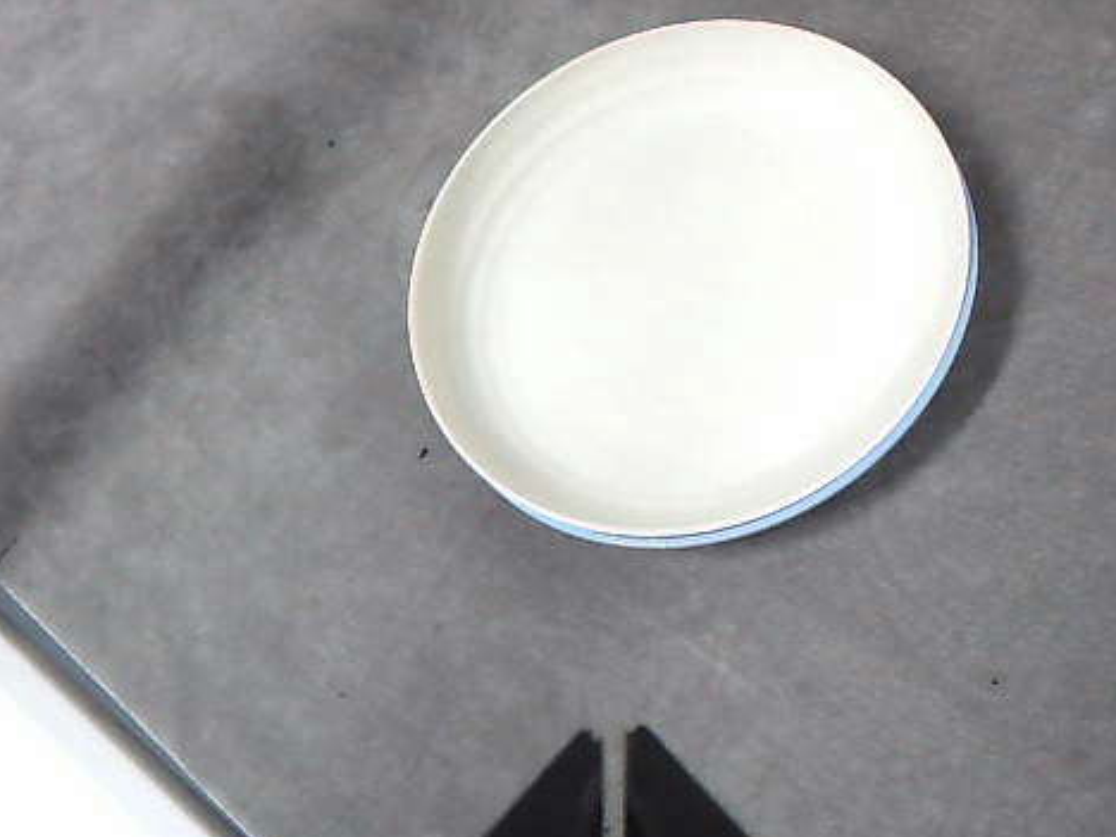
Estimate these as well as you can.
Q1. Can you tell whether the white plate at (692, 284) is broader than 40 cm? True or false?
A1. false

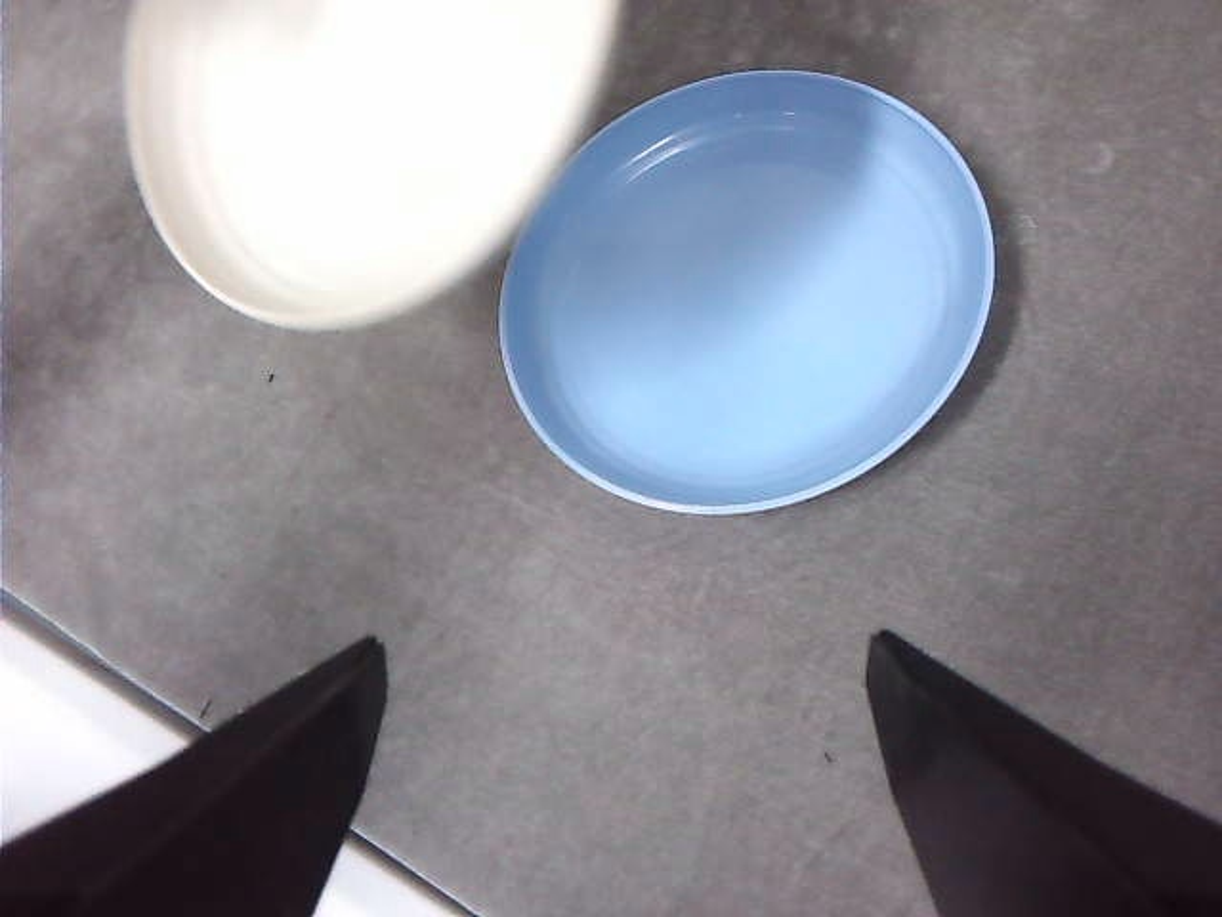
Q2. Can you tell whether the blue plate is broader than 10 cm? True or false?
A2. true

